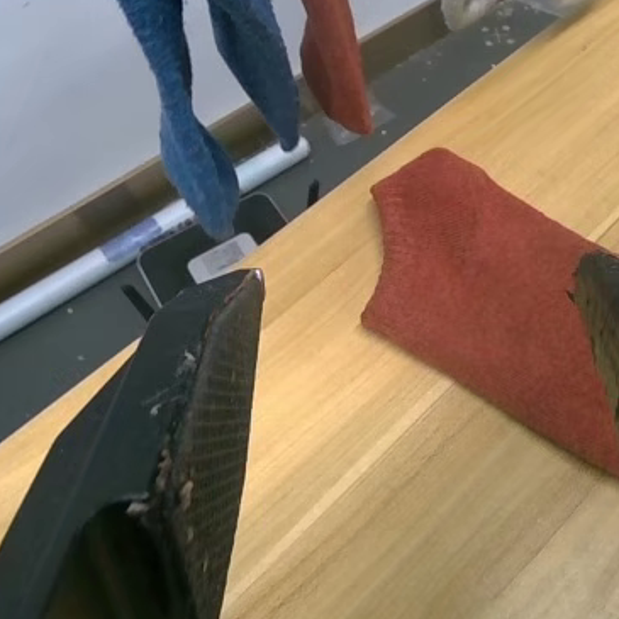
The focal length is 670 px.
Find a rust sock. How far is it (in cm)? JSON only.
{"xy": [479, 270], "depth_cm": 27.5}
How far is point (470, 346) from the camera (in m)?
0.260
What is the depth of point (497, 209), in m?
0.280
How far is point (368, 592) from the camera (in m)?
0.219
